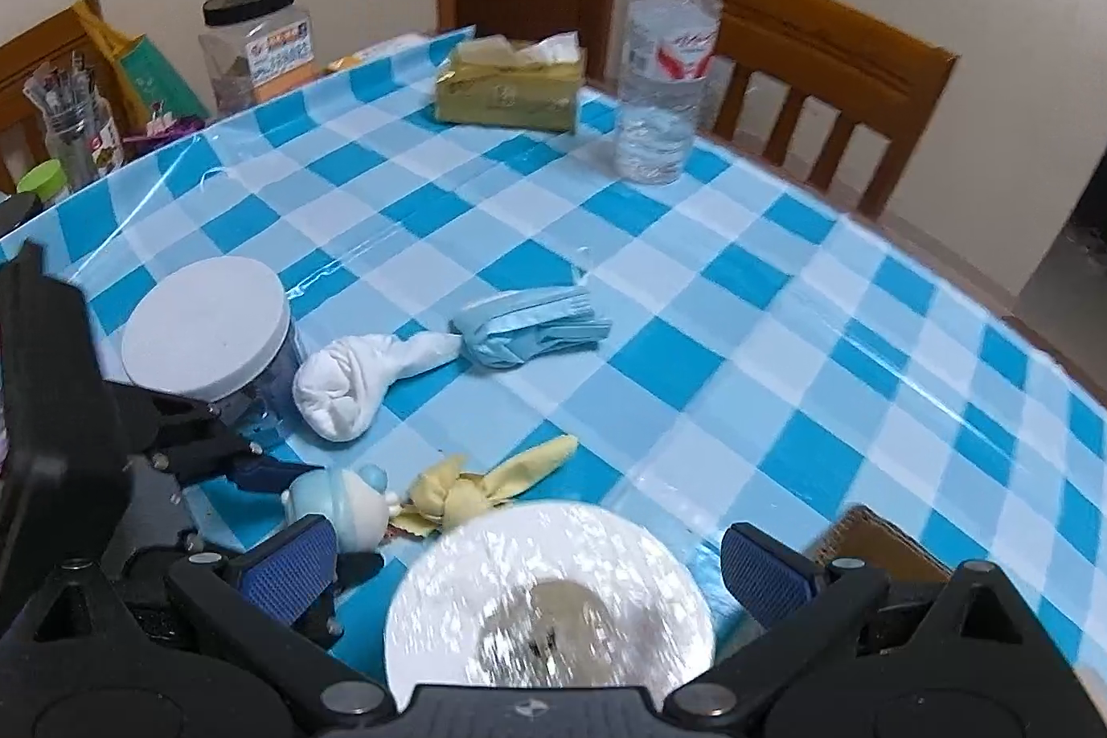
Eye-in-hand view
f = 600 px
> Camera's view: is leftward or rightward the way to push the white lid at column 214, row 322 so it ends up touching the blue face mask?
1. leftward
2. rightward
2
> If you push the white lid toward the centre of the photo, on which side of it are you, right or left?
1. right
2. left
2
